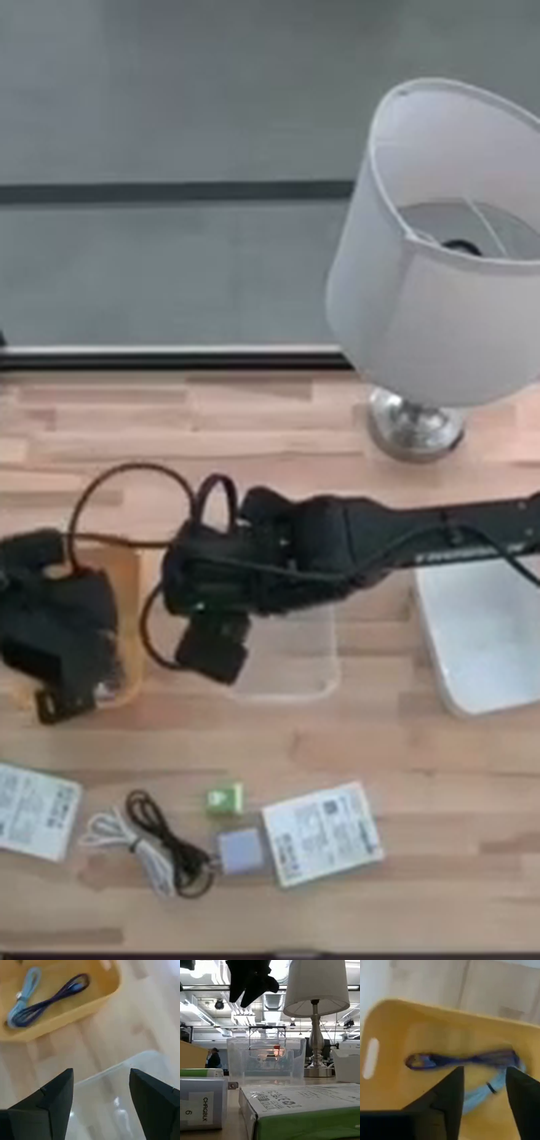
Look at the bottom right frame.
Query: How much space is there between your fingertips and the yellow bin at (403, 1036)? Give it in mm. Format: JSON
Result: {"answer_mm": 171}
